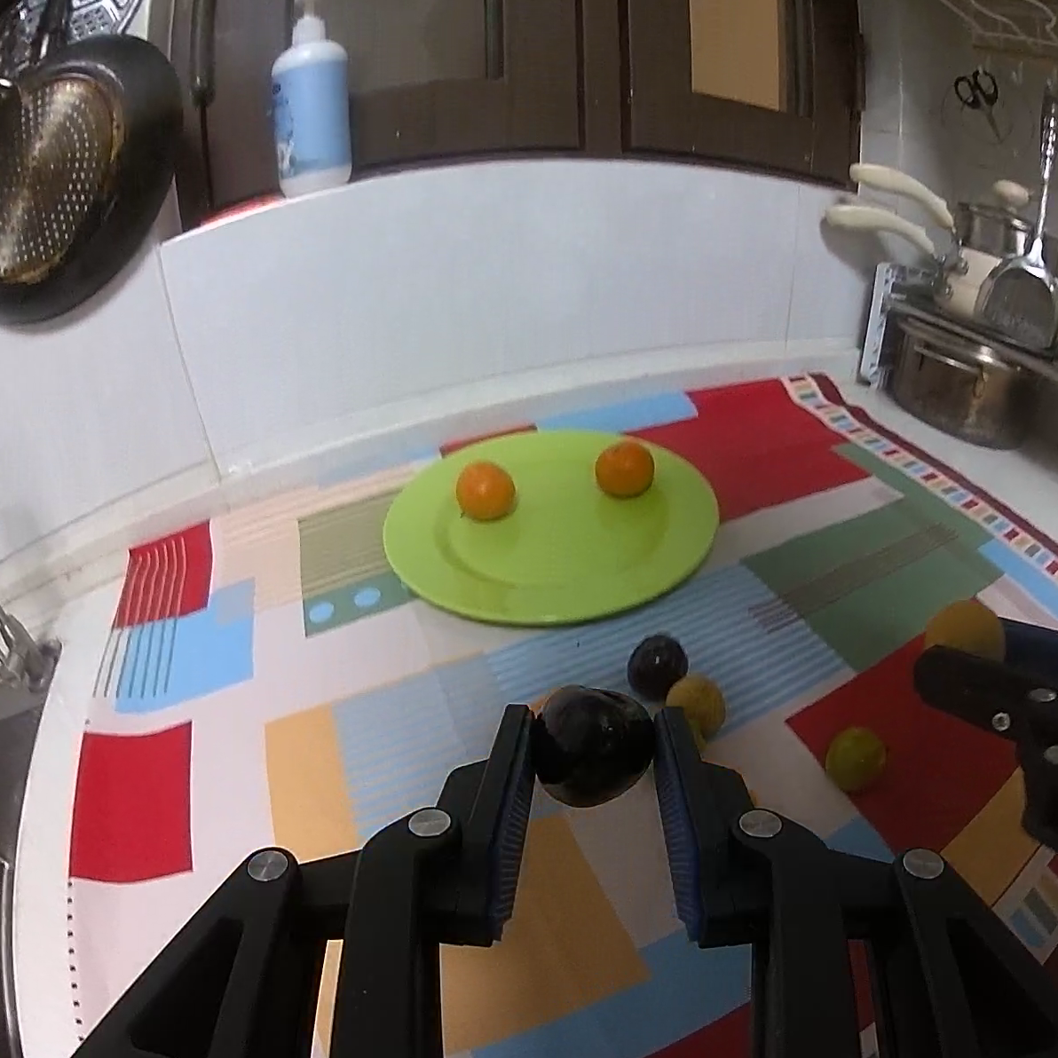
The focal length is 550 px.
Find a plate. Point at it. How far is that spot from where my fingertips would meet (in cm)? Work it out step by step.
Where the fingertips would meet: pixel (592, 724), depth ≈ 13.1 cm
Plate: pixel (578, 551), depth ≈ 34.2 cm
Ahead = object depth - fingertip depth = 34.2 - 13.1 = 21.1 cm
Right of the fingertips ≈ -0.9 cm
Down from the fingertips ≈ -5.4 cm
Total distance = √(ahead² + right² + down²) = √(21.1² + (-0.9)² + (-5.4)²) = 21.8 cm
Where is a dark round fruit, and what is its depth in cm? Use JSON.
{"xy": [592, 747], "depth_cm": 10.5}
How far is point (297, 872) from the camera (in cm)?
6.3
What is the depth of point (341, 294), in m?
0.337
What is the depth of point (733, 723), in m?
0.245
